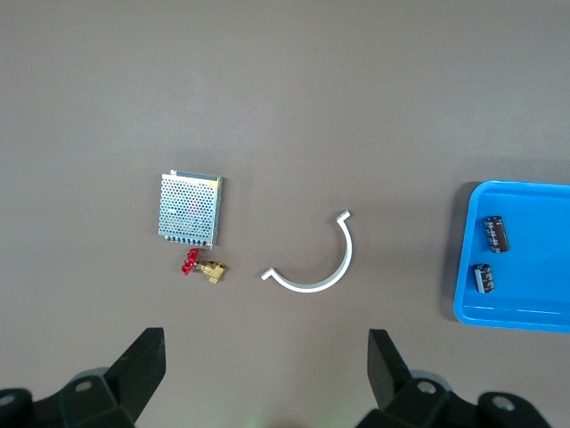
To put the bright-blue tray near 529,299 where the perforated metal box near 191,196 is, should it go right or left in the photo?
Left
in the photo, does the perforated metal box near 191,196 have to go down or up to get to the bright-blue tray near 529,299?
Down
Is the measured width of the perforated metal box near 191,196 above 180 millimeters?
Nope
If the robot picked up the capacitor near 493,223, which horizontal direction would it need to carry it to reach the perforated metal box near 191,196?
Left
